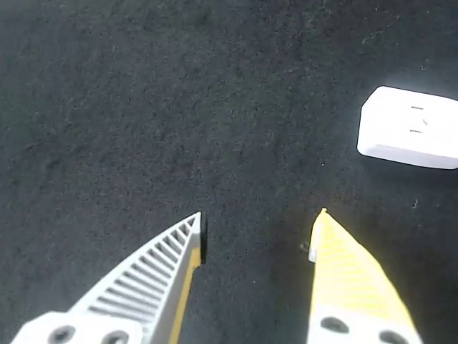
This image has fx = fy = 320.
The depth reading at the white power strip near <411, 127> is 6in.
